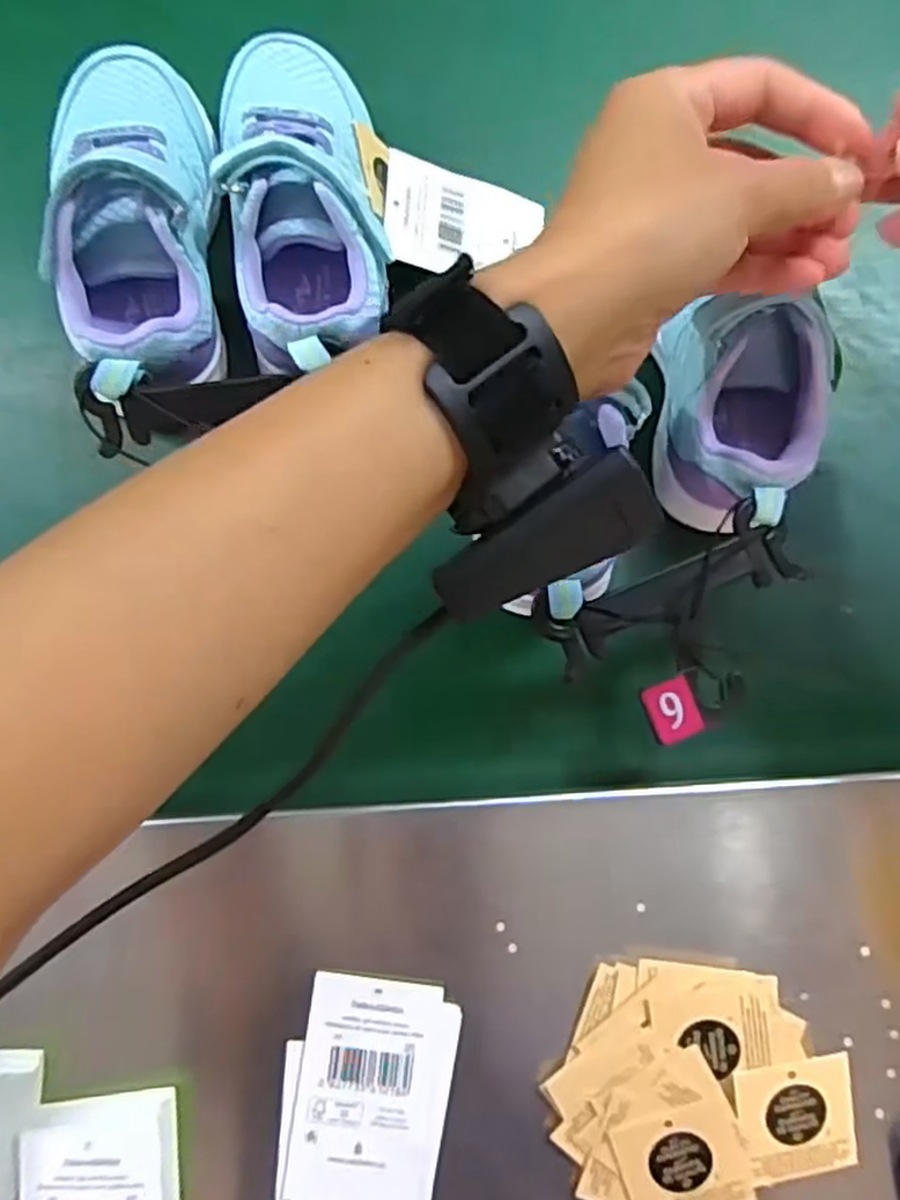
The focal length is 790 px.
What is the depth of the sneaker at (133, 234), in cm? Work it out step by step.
Opposite edges: (136, 45), (152, 380)
Real span parallel to the image plane: about 13.6 cm
Span in the image = sqrt((152 - 136)^2 + (380 - 45)^2) = 335 px
Depth = focal length * real span / span in the image = 790 * 13.6 / 335 = 32.1 cm
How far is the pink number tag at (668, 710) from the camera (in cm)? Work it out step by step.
Opposite edges: (661, 682), (685, 741)
Real span parallel to the image plane: about 2.3 cm
Span in the image = sqrt((685 - 661)^2 + (741 - 682)^2) = 64 px
Depth = focal length * real span / span in the image = 790 * 2.3 / 64 = 28.4 cm
